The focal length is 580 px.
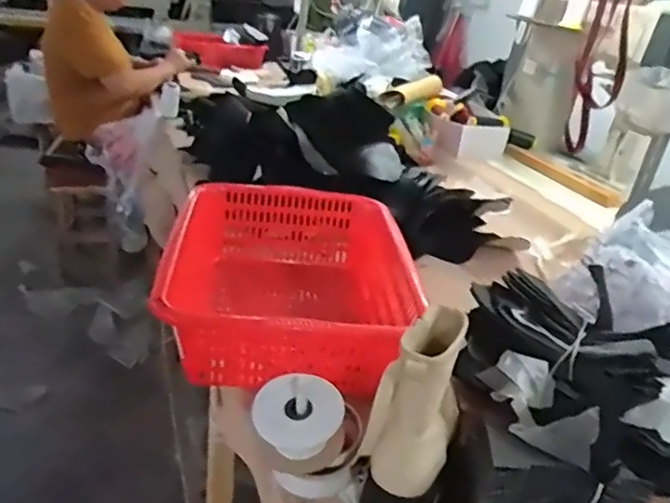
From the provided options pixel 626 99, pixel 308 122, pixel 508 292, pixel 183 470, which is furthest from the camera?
pixel 183 470

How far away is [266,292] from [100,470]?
2.643ft

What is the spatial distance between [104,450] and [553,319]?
1.252m

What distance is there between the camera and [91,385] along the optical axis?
74.71 inches

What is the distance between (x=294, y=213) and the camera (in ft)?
3.368

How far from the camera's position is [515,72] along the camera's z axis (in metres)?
1.716

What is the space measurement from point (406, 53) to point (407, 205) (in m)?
0.761

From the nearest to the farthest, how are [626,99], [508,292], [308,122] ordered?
1. [508,292]
2. [626,99]
3. [308,122]

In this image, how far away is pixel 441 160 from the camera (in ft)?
5.286

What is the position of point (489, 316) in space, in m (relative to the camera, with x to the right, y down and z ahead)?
(0.187, 0.079, 0.706)

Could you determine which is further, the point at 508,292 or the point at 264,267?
the point at 264,267

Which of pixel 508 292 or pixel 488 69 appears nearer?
pixel 508 292

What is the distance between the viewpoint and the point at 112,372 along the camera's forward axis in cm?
192.9

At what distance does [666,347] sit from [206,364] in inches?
20.78

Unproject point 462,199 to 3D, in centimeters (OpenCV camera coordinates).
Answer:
(25.2, -10.2, 115.3)

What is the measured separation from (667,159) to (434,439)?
126.4cm

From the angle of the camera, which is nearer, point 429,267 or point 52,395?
point 429,267

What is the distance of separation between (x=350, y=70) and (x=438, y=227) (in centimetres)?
77.9

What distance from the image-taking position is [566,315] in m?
0.698

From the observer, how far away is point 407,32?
5.537 ft

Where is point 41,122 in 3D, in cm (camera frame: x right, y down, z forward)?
(-110.7, -48.8, 219.7)

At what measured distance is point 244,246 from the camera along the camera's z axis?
1027 mm

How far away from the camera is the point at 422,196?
3.766 ft
